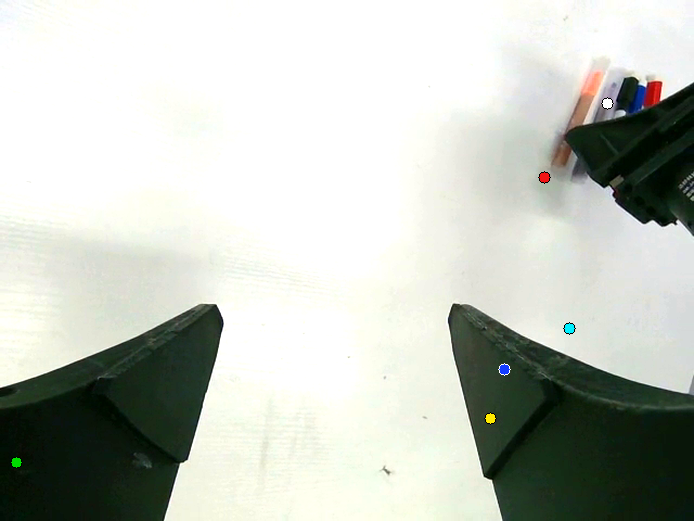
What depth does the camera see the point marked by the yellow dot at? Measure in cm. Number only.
11.1
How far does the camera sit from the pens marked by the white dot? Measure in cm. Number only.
42.7
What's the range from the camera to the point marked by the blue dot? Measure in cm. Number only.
10.0
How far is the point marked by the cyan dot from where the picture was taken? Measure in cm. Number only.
46.1
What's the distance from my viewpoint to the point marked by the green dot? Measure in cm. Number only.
6.1
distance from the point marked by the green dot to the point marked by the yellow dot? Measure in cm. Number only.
10.0
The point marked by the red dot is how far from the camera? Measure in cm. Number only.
40.3
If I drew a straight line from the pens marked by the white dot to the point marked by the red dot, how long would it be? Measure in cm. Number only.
11.3
